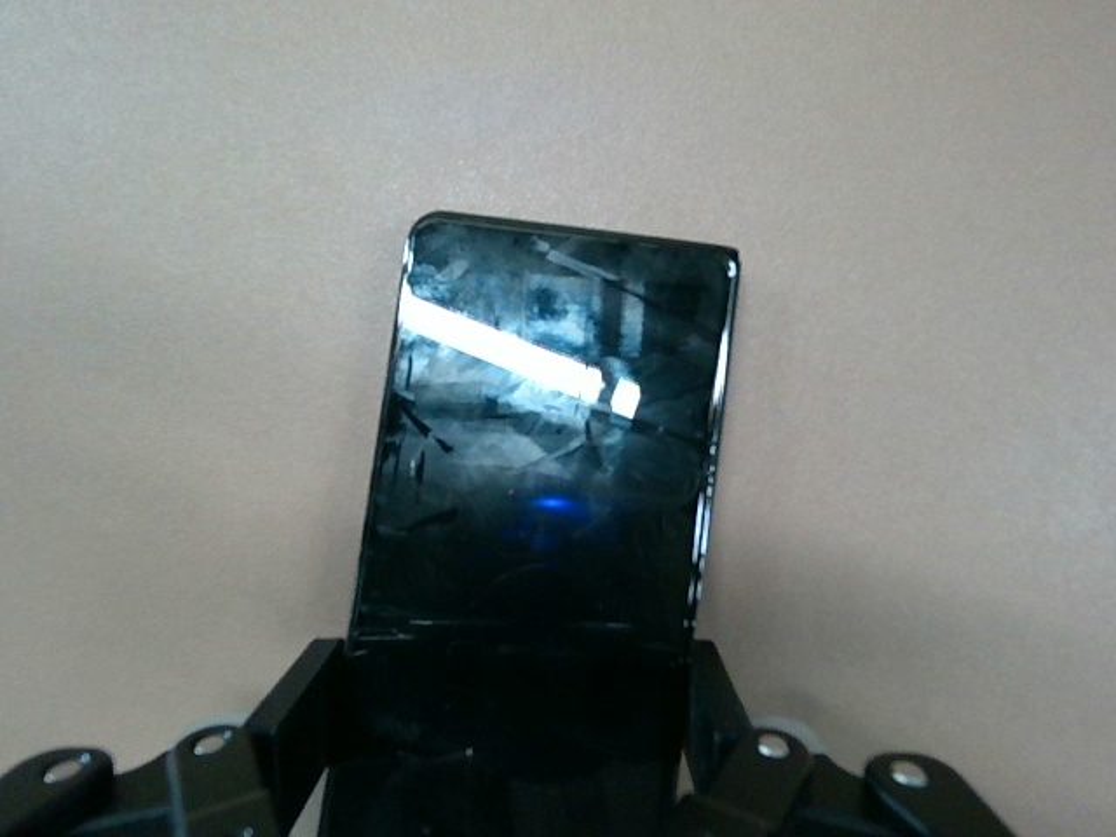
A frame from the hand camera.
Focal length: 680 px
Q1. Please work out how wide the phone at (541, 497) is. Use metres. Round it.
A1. Approximately 0.07 metres

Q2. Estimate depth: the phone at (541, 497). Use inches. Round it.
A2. Approximately 6 inches

